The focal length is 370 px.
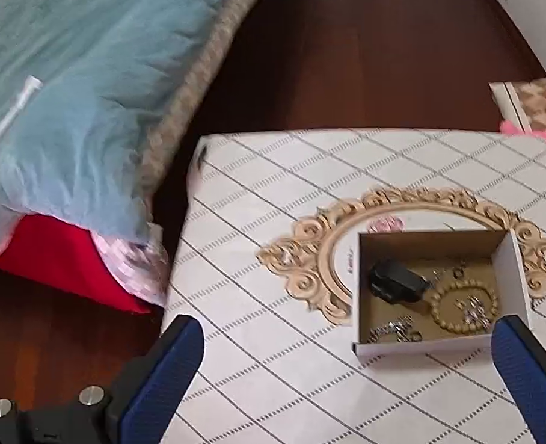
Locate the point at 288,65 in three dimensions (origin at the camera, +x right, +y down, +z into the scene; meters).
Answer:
(0.046, -0.626, 1.396)

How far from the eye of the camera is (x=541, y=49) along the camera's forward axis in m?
1.035

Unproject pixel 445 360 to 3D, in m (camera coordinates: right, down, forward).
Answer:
(0.182, 0.154, 0.352)

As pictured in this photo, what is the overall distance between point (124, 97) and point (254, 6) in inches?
61.58

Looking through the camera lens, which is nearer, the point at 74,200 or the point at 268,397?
the point at 268,397

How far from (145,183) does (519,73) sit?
143.5cm

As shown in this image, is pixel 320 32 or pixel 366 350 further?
pixel 320 32

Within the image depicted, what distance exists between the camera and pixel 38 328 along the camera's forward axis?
38.97 inches

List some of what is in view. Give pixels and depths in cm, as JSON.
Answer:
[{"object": "cardboard box", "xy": [439, 348], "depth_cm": 33.2}, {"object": "worktop", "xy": [282, 405], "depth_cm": 36.7}]

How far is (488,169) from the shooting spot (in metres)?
0.462

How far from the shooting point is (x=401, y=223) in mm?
451

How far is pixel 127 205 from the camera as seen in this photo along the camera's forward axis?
50.6cm

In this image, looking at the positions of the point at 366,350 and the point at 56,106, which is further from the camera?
the point at 56,106

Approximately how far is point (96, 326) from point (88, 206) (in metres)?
0.627

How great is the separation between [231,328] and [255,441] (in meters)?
0.136

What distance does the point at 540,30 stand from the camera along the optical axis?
1006 mm

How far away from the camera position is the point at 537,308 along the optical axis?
1.144 feet

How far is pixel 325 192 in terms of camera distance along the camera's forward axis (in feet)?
1.640
